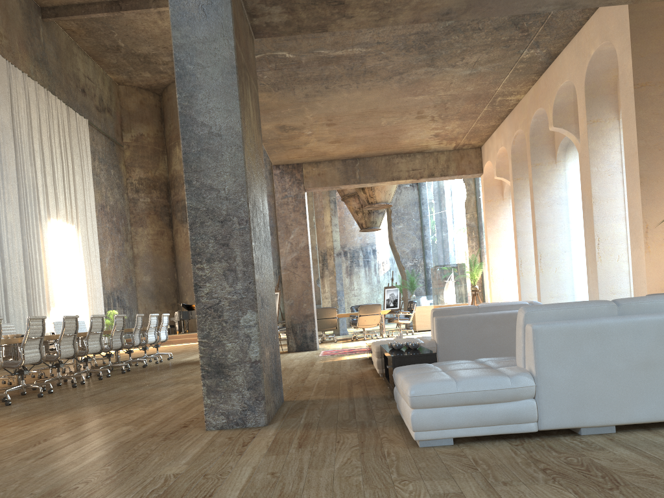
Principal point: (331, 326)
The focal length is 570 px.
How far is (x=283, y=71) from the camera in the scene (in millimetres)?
7212

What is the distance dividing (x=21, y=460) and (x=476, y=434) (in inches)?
110

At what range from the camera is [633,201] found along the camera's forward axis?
19.1 ft

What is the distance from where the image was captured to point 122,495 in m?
2.66

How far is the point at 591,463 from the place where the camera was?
101 inches

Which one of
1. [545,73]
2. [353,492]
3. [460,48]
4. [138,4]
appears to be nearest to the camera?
[353,492]

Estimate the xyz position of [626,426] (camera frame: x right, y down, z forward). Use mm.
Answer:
(1657, 564, 3203)

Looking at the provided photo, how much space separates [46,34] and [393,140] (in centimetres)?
1506

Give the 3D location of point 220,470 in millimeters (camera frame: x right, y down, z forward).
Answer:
(-582, 751, 2963)

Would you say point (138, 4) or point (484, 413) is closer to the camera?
point (484, 413)

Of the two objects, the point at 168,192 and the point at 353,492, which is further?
the point at 168,192

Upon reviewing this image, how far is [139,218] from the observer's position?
25653 mm

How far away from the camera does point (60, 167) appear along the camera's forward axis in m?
18.9

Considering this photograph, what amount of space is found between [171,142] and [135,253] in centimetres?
531

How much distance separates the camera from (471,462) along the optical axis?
8.97 feet

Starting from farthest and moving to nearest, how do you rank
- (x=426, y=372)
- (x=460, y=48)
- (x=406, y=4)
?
(x=460, y=48) > (x=406, y=4) > (x=426, y=372)

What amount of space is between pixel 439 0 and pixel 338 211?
20470mm

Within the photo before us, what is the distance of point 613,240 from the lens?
6.78 meters

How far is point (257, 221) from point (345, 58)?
3.65 meters

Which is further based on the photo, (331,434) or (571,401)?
(331,434)

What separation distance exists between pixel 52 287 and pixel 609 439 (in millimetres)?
18064

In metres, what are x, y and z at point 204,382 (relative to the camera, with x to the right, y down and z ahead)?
(-0.91, 0.40, 4.06)

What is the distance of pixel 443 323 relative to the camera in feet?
20.8
